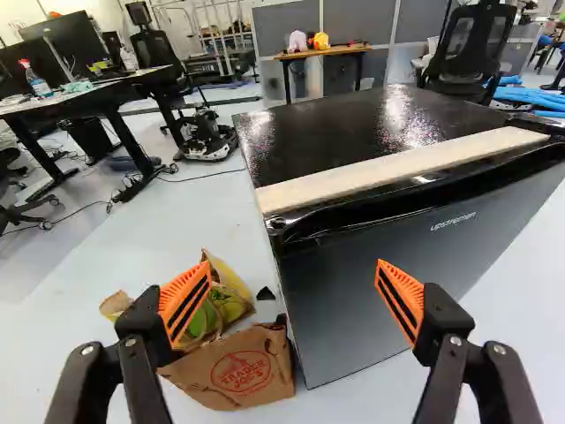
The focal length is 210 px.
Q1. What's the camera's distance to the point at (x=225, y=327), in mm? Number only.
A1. 880

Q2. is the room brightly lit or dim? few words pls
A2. Brightly lit

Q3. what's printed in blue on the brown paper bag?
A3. The print is red, not blue: Trader Joe's logo

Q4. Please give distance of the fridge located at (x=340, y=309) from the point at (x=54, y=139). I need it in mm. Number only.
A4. 5025

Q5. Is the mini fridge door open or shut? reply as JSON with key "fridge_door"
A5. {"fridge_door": "shut"}

